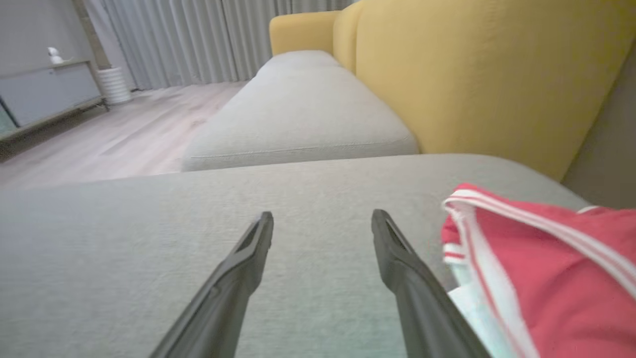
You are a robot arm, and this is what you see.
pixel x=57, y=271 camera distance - 8.3 inches.
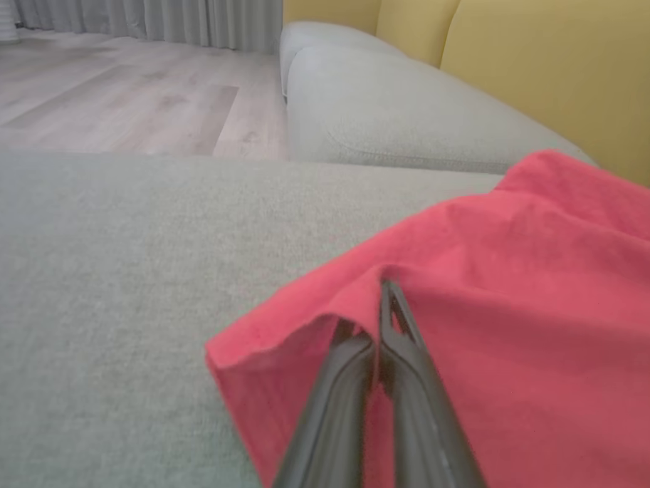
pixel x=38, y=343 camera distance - 5.9 inches.
